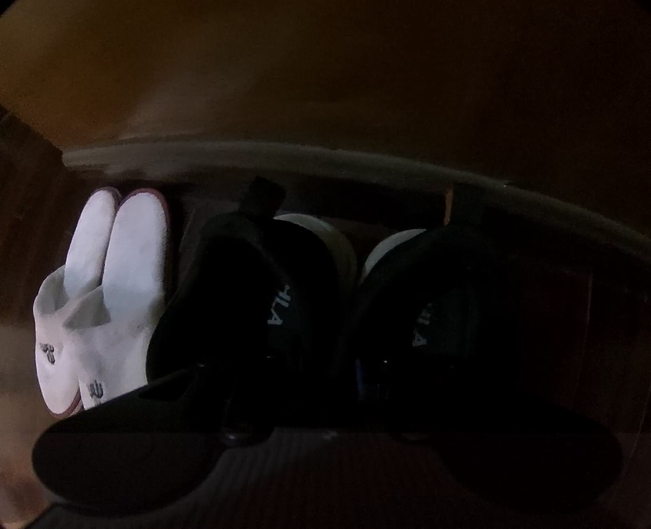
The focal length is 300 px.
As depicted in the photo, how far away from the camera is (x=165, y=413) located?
0.057 meters

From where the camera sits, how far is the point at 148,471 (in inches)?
1.55

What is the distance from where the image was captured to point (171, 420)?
0.056 metres

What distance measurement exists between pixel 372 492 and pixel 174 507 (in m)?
0.033

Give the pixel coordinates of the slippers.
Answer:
(109, 301)

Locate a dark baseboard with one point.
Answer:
(325, 159)

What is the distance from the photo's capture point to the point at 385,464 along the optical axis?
0.155ft

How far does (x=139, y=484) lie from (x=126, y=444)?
0.041ft

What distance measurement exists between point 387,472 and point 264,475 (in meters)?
0.022

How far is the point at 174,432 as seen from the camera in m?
0.052

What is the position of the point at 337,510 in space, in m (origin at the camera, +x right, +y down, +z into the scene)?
(0.001, 0.036, 0.037)

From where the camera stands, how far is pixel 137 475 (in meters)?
0.038

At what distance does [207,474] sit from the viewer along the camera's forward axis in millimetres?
42

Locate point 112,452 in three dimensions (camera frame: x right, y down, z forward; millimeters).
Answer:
(-44, 35, 41)

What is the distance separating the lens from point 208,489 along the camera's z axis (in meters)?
0.039
